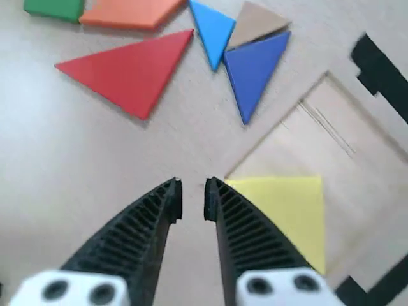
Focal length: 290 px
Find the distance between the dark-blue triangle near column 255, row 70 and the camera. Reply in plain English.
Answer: From the lens, the dark-blue triangle near column 255, row 70 is about 19.7 centimeters away.
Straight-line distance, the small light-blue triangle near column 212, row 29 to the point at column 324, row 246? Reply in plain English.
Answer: Going straight from the small light-blue triangle near column 212, row 29 to the point at column 324, row 246 covers 17.3 centimeters.
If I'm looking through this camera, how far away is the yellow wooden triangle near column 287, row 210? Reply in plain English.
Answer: In this image, the depth of the yellow wooden triangle near column 287, row 210 is roughly 20.0 centimeters.
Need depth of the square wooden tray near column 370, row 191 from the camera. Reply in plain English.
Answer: Along the camera's viewing axis, the square wooden tray near column 370, row 191 is 20.9 centimeters out.
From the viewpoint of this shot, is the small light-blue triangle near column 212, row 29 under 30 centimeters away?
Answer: Yes.
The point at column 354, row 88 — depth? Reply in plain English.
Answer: By my estimate, the point at column 354, row 88 is 20.3 centimeters from the camera.
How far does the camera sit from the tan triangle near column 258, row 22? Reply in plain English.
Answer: The camera sees the tan triangle near column 258, row 22 at a depth of 19.6 centimeters.
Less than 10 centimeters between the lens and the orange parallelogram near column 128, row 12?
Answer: No.
